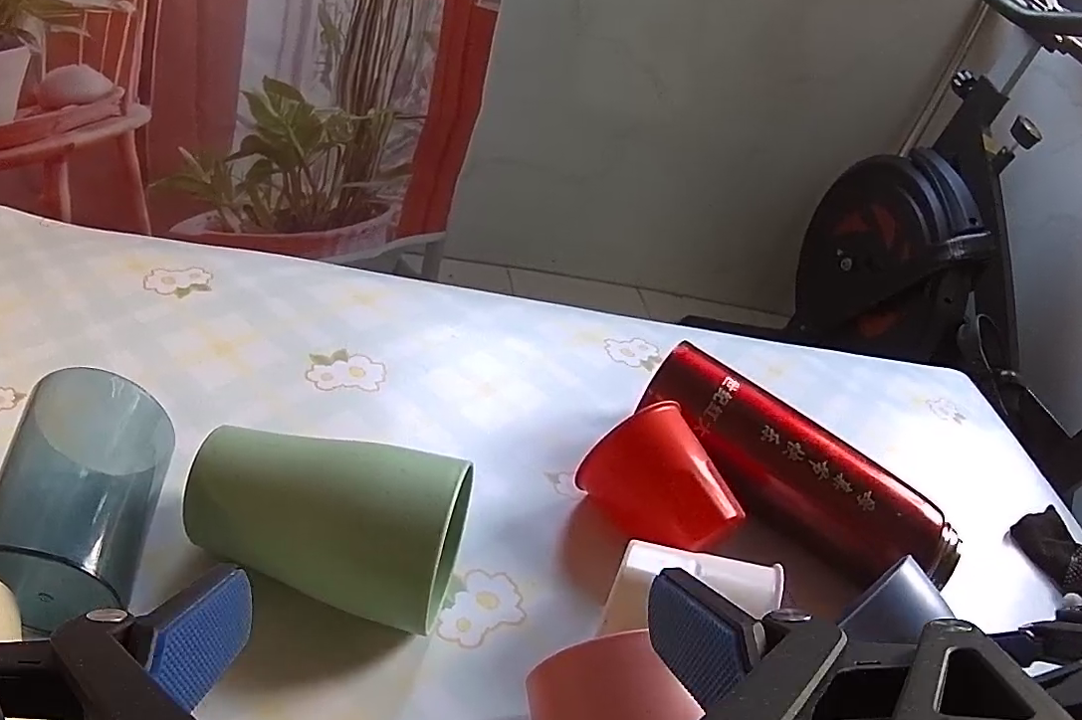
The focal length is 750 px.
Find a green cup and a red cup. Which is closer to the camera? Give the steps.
Green cup: at (358, 525), depth ≈ 26.1 cm
Red cup: at (651, 475), depth ≈ 33.4 cm
Depths: 26.1 < 33.4
Closer to the camera: green cup
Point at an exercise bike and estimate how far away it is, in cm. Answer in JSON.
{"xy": [906, 269], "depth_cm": 107.6}
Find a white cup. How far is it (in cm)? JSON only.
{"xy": [740, 574], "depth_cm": 28.0}
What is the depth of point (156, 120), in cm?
78.2
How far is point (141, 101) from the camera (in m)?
0.752
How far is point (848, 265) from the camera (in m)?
1.238
